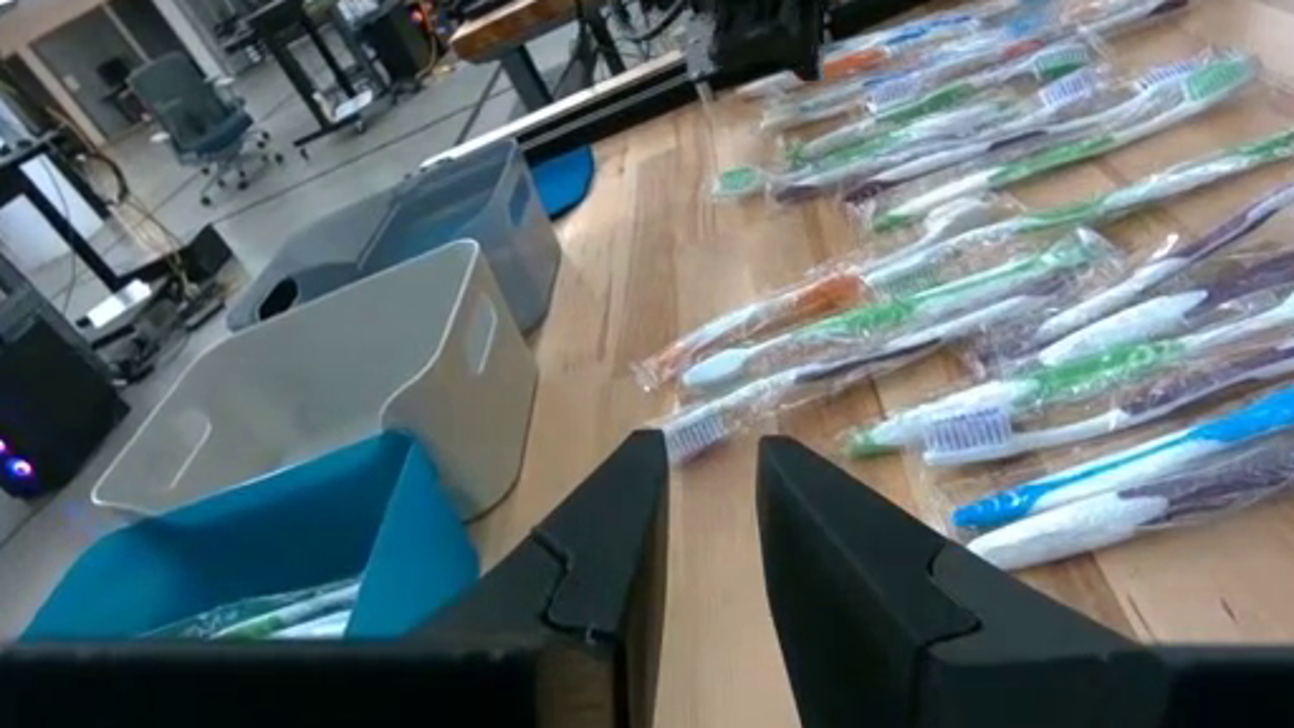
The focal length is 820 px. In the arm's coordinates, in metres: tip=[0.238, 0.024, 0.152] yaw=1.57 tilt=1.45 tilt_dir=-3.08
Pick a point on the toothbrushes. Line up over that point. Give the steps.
Toothbrushes: at (1098, 309)
Spot straight below the gripper: below the image
Error right in the image ≈ 0.120 m
Error up in the image ≈ 0.197 m
Image right, in the arm's axes = (cos(yaw), sin(yaw)) = (cos(1.57), sin(1.57)) = (0.001, 1.000)
Image up, in the arm's axes = (-sin(yaw), cos(yaw)) = (-1.000, 0.001)
Move = error right × image right + error up × image up = 0.120 × (0.001, 1.000) + 0.197 × (-1.000, 0.001) = (-0.197, 0.120) m
Target = tip + move = (0.238, 0.024) + (-0.197, 0.120) = (0.041, 0.144) m
Distance to move = √((-0.197)² + 0.120²) = 0.231 m
Lined up before the move (within 0.02 m)? 0.231 ≥ 0.02, so no
